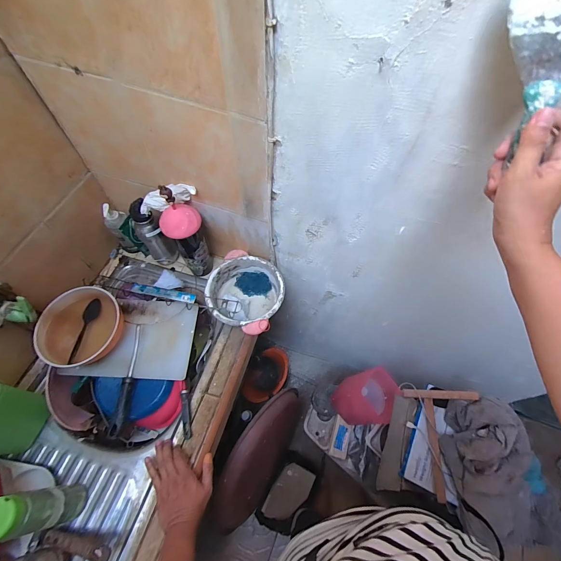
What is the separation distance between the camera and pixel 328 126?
46.5 centimetres

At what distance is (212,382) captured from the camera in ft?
2.54

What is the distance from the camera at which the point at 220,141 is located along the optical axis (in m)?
0.56

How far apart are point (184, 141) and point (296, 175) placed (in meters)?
0.23

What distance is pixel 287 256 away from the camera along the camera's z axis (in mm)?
816

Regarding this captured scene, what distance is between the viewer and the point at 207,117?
1.704 feet

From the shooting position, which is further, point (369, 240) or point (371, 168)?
point (369, 240)

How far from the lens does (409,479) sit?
2.648 ft

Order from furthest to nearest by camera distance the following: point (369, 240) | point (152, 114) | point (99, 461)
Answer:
point (99, 461)
point (369, 240)
point (152, 114)

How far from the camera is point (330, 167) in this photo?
20.79 inches

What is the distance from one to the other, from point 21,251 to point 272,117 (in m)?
0.66

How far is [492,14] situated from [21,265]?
36.97 inches

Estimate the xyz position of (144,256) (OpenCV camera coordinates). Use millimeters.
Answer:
(-425, -76, 967)

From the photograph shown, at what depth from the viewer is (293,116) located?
466mm

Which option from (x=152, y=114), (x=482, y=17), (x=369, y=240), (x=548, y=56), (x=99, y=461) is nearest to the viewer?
(x=548, y=56)

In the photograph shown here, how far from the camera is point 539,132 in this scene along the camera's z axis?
0.911ft

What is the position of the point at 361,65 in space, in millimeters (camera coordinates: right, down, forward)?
(105, -275, 377)

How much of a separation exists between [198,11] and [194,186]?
34.0 cm

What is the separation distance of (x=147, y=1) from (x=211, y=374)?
28.52 inches

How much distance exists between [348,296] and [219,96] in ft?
2.02

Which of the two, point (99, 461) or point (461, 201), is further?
point (99, 461)

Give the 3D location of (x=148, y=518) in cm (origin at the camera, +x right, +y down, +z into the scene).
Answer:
(-28.1, 51.4, 66.1)

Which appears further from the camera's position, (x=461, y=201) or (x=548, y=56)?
(x=461, y=201)
